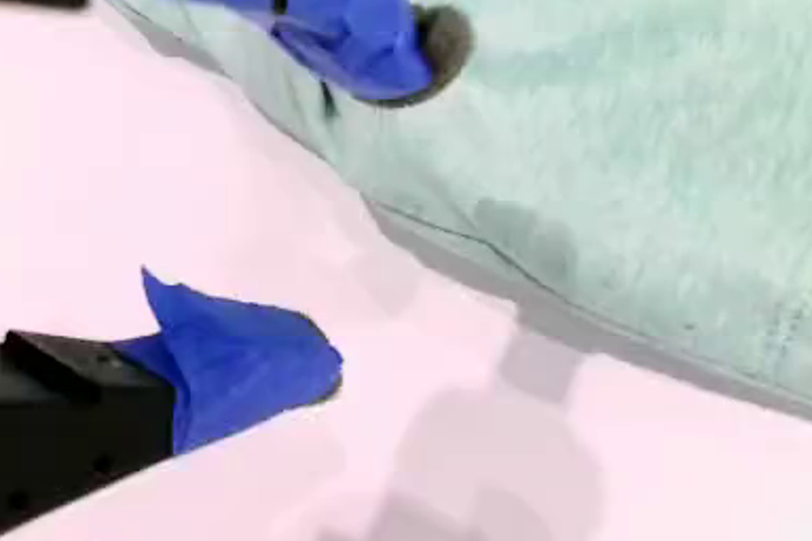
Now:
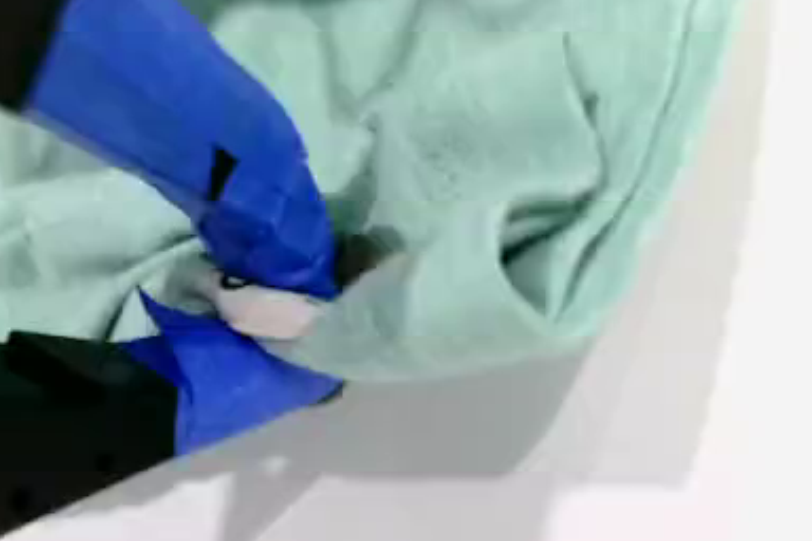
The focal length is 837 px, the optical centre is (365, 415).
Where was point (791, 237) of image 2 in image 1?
out of view
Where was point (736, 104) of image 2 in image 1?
out of view
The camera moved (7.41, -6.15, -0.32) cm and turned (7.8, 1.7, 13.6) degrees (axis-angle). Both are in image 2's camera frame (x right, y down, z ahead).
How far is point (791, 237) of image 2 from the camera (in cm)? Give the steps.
Match in image 1: out of view, so can't triangulate
Depth by eye ~ 13.0 cm
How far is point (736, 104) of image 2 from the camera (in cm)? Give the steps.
Match in image 1: out of view, so can't triangulate
Depth by eye ~ 13.4 cm
